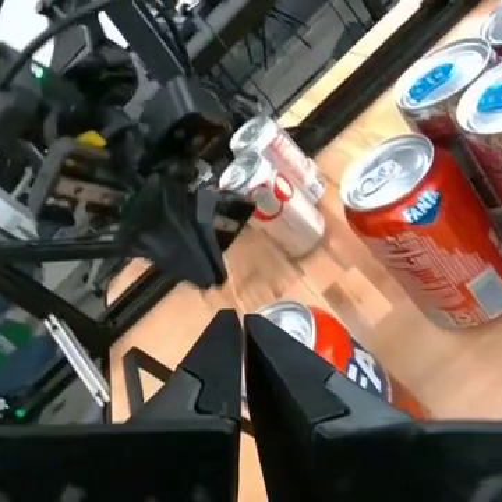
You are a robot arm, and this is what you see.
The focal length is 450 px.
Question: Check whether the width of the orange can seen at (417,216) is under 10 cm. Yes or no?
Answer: Yes

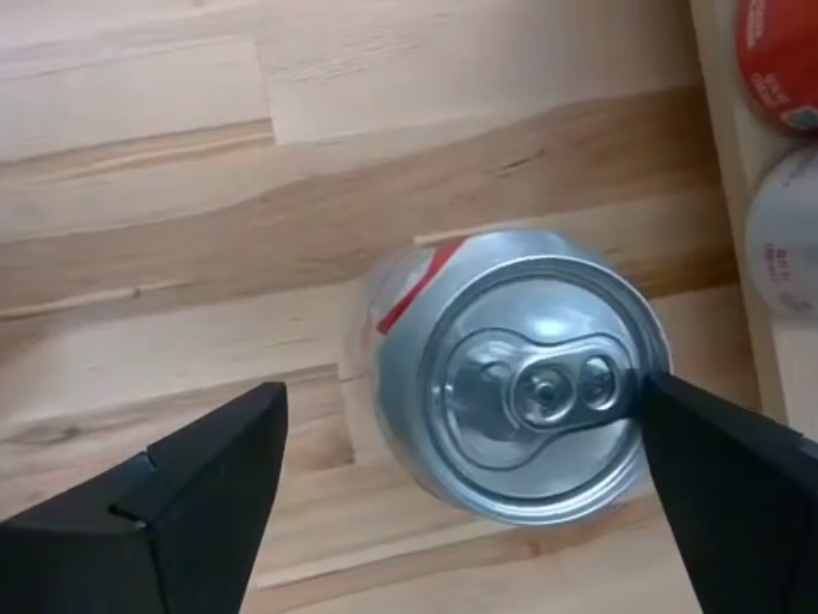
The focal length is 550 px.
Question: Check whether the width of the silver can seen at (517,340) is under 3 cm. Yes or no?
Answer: No

